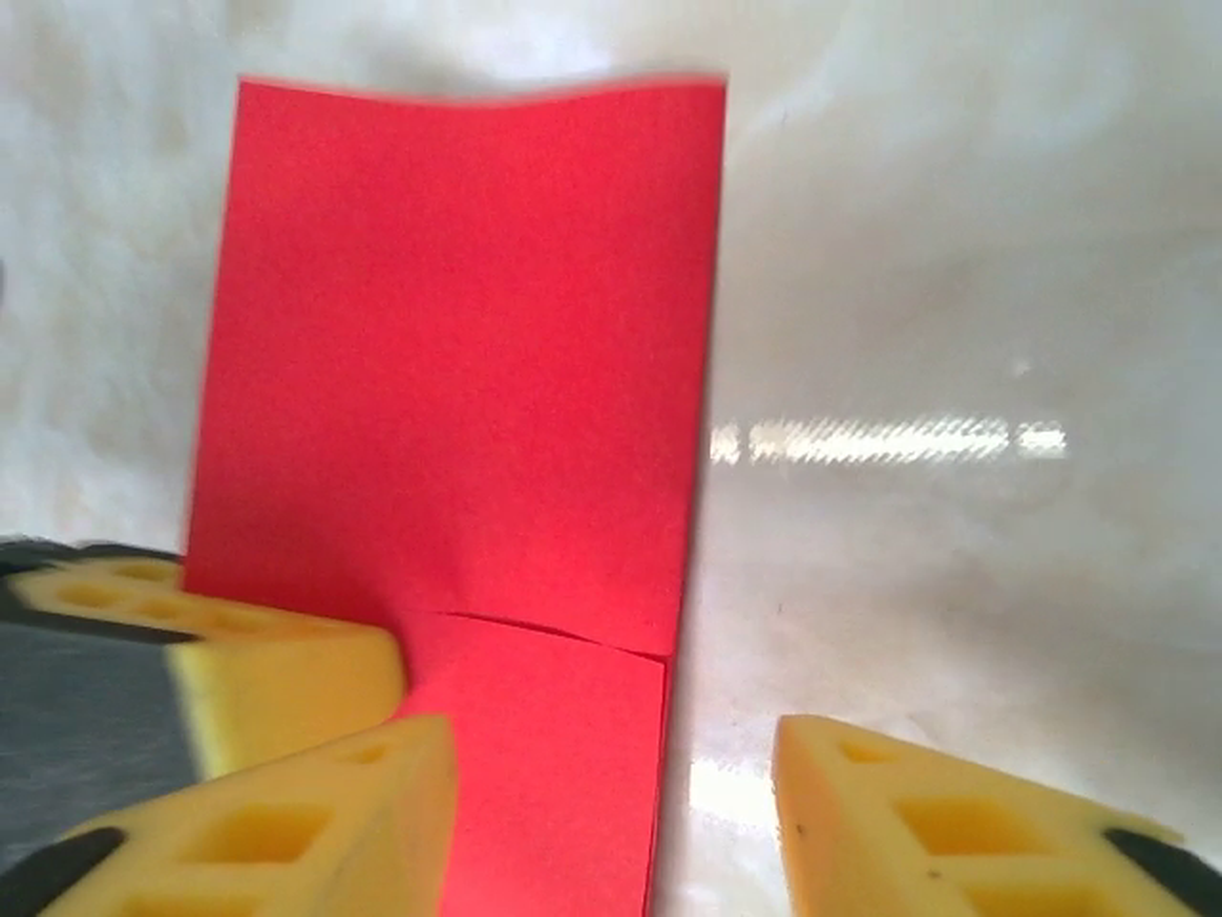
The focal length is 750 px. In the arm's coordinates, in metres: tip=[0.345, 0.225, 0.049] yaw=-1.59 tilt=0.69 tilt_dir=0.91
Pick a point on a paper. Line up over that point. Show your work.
Paper: at (455, 381)
Where the gripper would land: (751, 661)
Error right in the picture ≈ -0.058 m
Error up in the picture ≈ 0.049 m
Picture right, in the arm's axes = (cos(yaw), sin(yaw)) = (cos(-1.59), sin(-1.59)) = (-0.019, -1.000)
Picture up, in the arm's axes = (-sin(yaw), cos(yaw)) = (1.000, -0.019)
Move = error right * picture right + error up * picture up = -0.058 * (-0.019, -1.000) + 0.049 * (1.000, -0.019) = (0.050, 0.057) m
Goal = tip + move = (0.345, 0.225) + (0.050, 0.057) = (0.395, 0.282) m
Length of the move = sqrt(0.050^2 + 0.057^2) = 0.076 m
Lined up already (within 0.02 m)? 0.076 >= 0.02, so no
